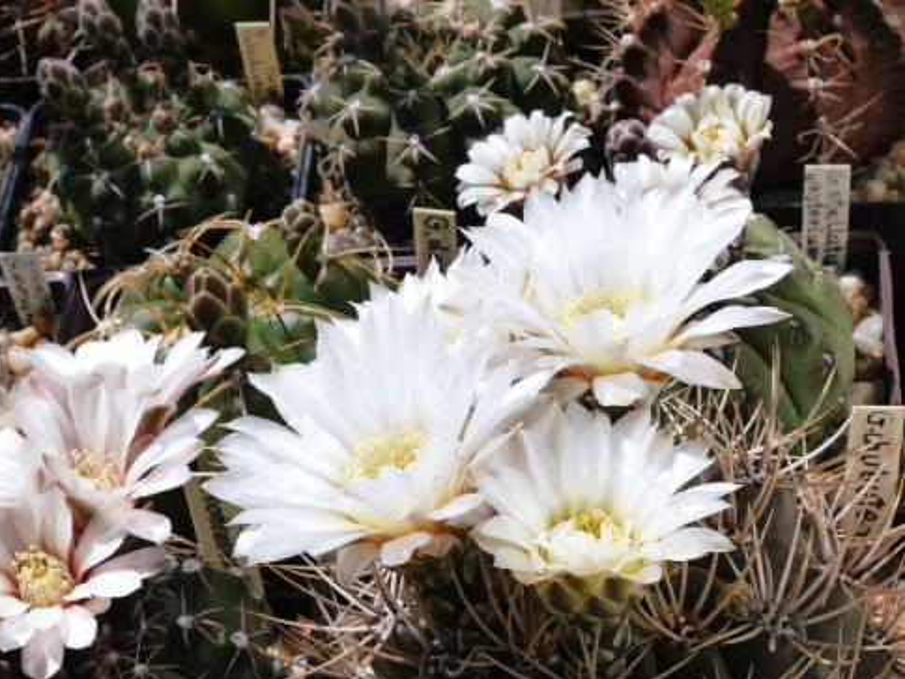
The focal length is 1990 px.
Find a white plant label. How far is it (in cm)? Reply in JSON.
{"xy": [260, 60], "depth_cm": 64.3}
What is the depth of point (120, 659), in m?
0.410
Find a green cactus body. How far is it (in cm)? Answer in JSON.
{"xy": [797, 337], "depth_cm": 47.5}
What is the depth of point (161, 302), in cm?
49.1
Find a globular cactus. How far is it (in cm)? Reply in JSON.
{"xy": [247, 298], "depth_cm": 48.1}
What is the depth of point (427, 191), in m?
0.574
